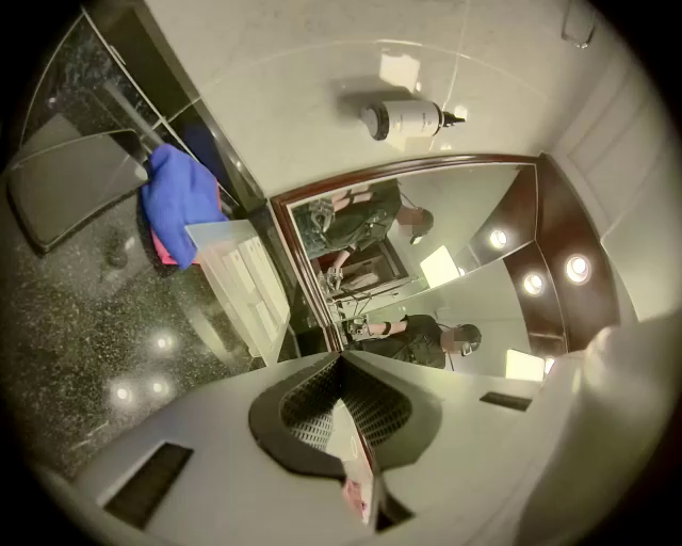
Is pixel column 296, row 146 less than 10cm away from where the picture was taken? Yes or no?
no
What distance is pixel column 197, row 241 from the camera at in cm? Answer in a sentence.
From the look of it, pixel column 197, row 241 is 16.8cm from the camera.
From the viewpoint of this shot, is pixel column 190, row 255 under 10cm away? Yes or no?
no
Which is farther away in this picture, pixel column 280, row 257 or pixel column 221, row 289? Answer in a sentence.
Between pixel column 280, row 257 and pixel column 221, row 289, the more distant from the lens is pixel column 280, row 257.
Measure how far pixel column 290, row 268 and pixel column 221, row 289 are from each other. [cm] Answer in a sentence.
The real-world distance between pixel column 290, row 268 and pixel column 221, row 289 is approximately 19.6cm.
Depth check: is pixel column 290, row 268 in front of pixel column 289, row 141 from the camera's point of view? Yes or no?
no
